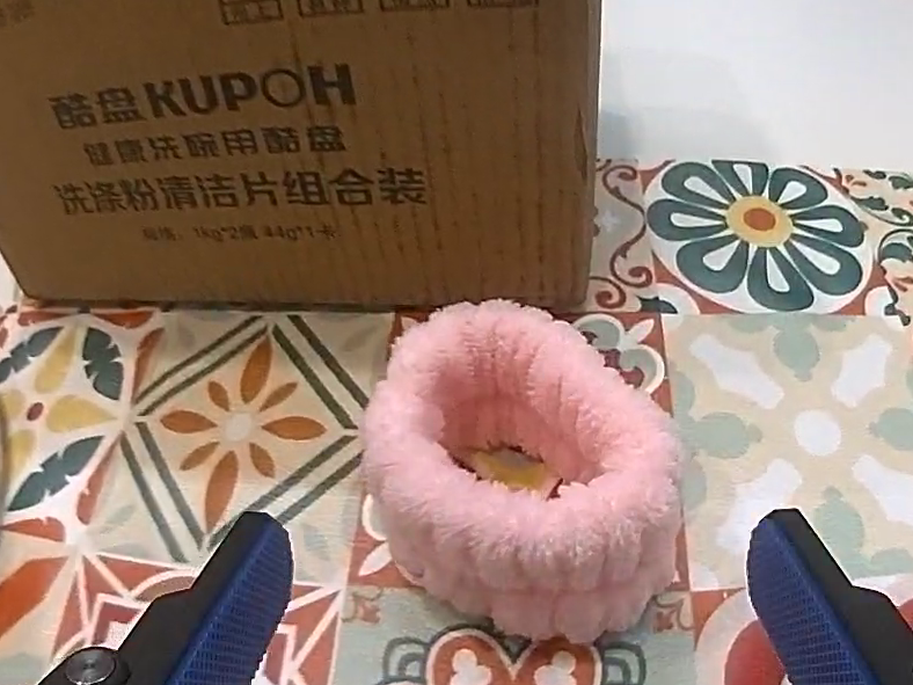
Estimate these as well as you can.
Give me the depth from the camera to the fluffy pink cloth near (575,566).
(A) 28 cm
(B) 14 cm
B

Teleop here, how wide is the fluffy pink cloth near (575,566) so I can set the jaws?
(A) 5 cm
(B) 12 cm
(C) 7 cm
C

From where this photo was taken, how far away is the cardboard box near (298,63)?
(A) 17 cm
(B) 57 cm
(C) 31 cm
A

